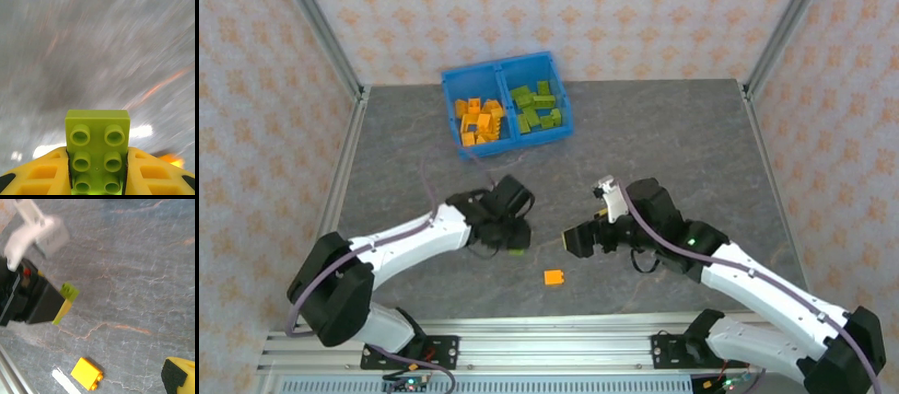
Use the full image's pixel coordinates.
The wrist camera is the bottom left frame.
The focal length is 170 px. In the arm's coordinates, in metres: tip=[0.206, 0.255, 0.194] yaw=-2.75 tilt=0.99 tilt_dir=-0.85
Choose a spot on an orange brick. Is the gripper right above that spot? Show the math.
Orange brick: pixel (86, 373)
Where the gripper would land: (135, 375)
Offset right in the image ~ -0.068 m
Offset up in the image ~ 0.004 m
Image right, in the arm's axes = (cos(yaw), sin(yaw)) = (cos(-2.75), sin(-2.75)) = (-0.924, -0.382)
Image up, in the arm's axes = (-sin(yaw), cos(yaw)) = (0.382, -0.924)
Move = offset right * image right + offset up * image up = -0.068 * (-0.924, -0.382) + 0.004 * (0.382, -0.924) = (0.064, 0.022) m
Goal = tip + move = (0.206, 0.255) + (0.064, 0.022) = (0.270, 0.277) m
Distance to move = sqrt(0.064**2 + 0.022**2) = 0.068 m
Lined up (within 0.02 m)? 0.068 >= 0.02, so no
